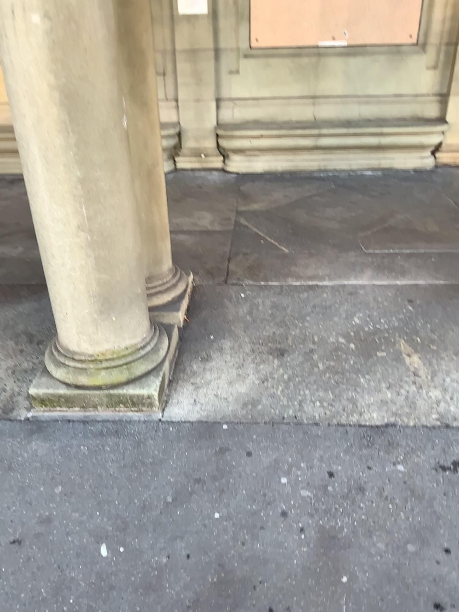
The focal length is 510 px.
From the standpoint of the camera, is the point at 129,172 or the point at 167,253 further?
the point at 167,253

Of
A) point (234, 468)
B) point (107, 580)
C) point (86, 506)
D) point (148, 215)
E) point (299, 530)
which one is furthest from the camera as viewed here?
point (148, 215)

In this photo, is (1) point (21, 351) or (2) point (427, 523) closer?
(2) point (427, 523)

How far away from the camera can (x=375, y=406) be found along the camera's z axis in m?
2.23

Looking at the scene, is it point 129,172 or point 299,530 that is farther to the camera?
point 129,172

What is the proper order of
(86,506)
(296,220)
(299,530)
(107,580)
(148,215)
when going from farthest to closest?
(296,220) > (148,215) > (86,506) > (299,530) > (107,580)

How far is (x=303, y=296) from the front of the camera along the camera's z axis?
312 cm

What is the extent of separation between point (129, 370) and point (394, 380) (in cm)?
124

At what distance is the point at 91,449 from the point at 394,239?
113 inches

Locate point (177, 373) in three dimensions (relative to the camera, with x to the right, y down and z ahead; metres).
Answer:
(-0.25, 0.36, 2.47)

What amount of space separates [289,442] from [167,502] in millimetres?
541

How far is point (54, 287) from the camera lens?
82.3 inches

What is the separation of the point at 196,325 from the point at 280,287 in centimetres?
68

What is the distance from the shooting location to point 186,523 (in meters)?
1.75

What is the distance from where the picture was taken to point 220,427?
84.1 inches

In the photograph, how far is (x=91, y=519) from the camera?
1.78 metres

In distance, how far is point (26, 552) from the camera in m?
1.68

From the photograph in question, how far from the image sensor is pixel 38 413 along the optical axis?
7.45 feet

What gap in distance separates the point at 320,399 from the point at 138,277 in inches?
38.4

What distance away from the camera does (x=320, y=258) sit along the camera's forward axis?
11.9 ft

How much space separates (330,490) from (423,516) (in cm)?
32

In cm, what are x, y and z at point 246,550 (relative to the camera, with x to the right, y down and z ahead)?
(6, 82, 165)

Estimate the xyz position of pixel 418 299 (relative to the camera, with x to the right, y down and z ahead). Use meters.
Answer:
(1.16, 0.00, 3.10)
